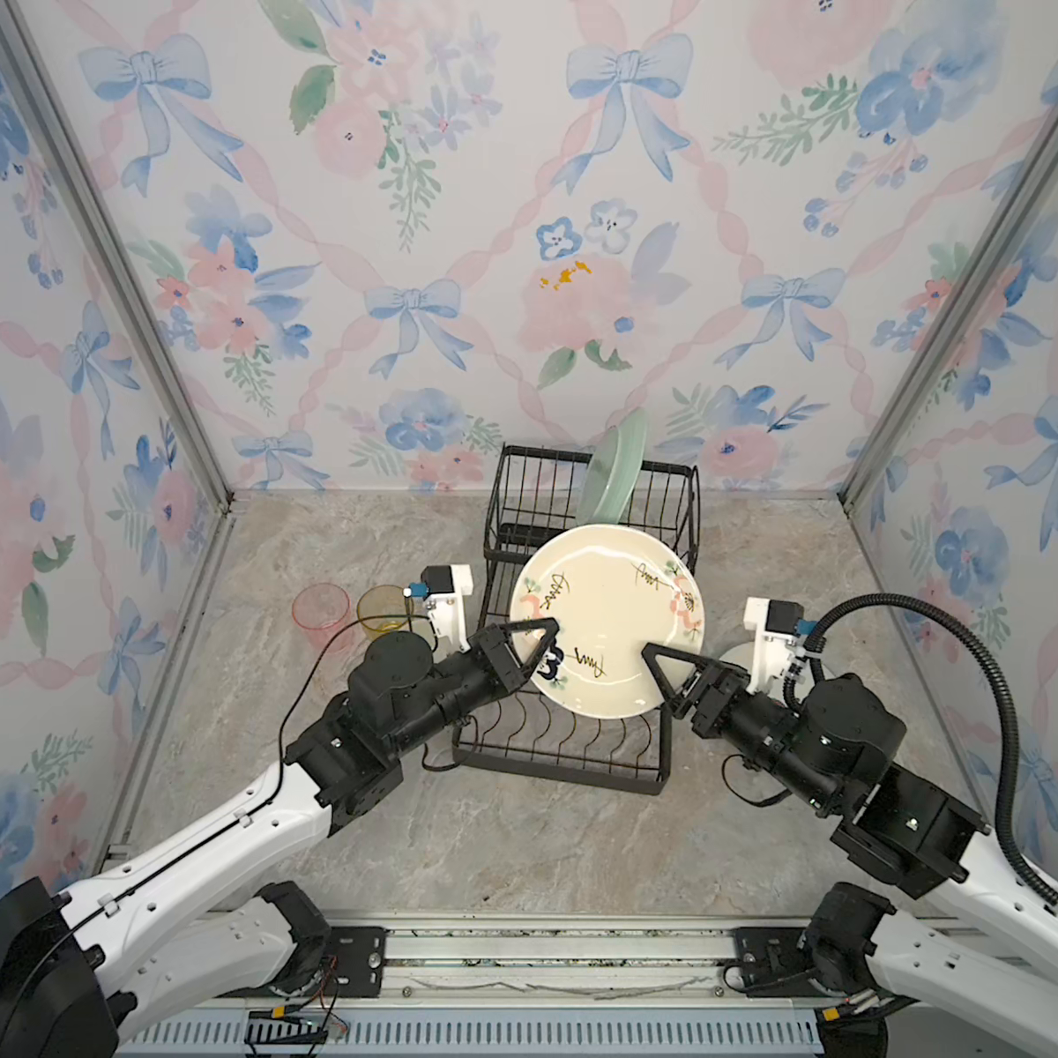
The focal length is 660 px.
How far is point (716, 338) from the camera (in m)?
1.03
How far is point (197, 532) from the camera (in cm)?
119.6
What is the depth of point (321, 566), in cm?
112.6
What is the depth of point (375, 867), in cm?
82.0
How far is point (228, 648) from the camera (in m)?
1.02
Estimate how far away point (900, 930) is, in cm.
64.2
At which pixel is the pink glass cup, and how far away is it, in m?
(312, 605), 0.966 m
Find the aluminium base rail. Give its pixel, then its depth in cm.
(672, 988), 73.9 cm
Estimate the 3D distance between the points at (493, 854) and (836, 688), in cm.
49.2
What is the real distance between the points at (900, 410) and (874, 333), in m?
0.14
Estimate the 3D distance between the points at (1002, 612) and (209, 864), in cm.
100.2
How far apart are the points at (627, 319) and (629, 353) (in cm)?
5.5
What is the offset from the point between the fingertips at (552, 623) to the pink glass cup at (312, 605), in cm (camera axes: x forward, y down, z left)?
27.5, -0.2, 32.9
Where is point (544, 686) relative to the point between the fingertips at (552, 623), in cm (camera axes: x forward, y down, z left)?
-3.1, 6.0, 1.0
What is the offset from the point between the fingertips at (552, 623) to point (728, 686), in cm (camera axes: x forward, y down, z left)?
-10.4, 4.6, -14.9
